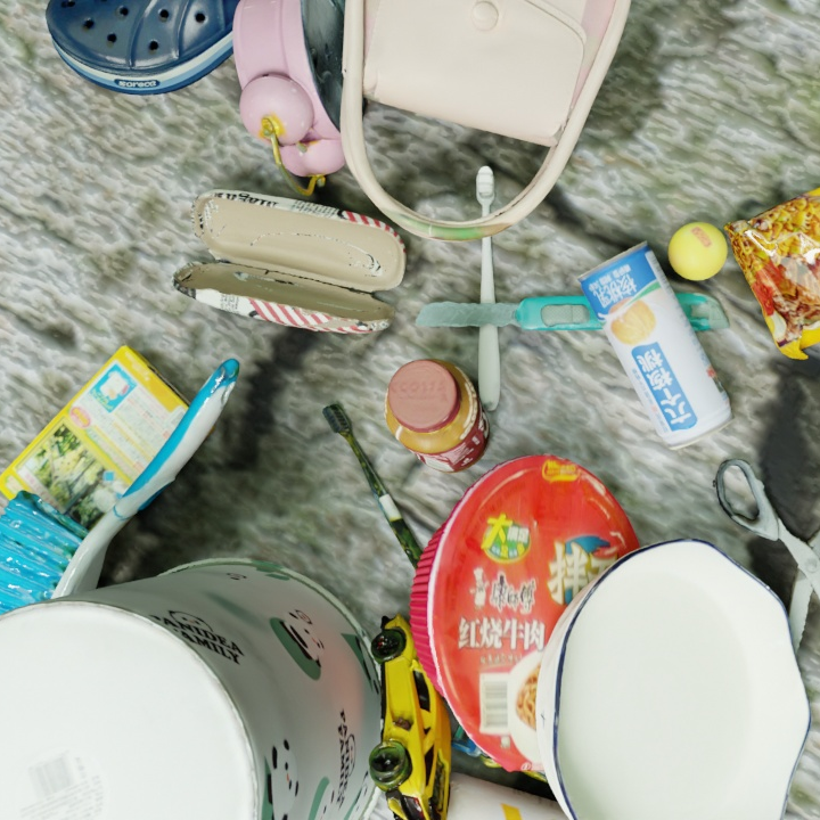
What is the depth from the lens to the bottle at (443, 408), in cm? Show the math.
Edges: (438, 360), (438, 470)
True size across the view ≈ 7.0 cm
Apparent size = 470 - 360 = 110 px
Focal length ≈ 1050 px
Distance from the camera = focal length × true size / apparent size = 1050 × 7.0 / 110 = 66.8 cm
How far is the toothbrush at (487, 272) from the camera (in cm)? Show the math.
Edges: (487, 164), (488, 411)
True size across the view ≈ 17.8 cm
Apparent size = √((488 - 487)² + (411 - 164)²) = 247 px
Distance from the camera = focal length × true size / apparent size = 1050 × 17.8 / 247 = 75.7 cm
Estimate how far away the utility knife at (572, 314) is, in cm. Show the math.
Edges: (419, 312), (724, 310)
True size across the view ≈ 21.7 cm
Apparent size = √((724 - 419)² + (312 - 310)²) = 305 px
Distance from the camera = focal length × true size / apparent size = 1050 × 21.7 / 305 = 74.7 cm
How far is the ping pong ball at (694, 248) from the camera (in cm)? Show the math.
Edges: (667, 251), (728, 251)
True size across the view ≈ 4.2 cm
Apparent size = 728 - 667 = 61 px
Distance from the camera = focal length × true size / apparent size = 1050 × 4.2 / 61 = 72.3 cm
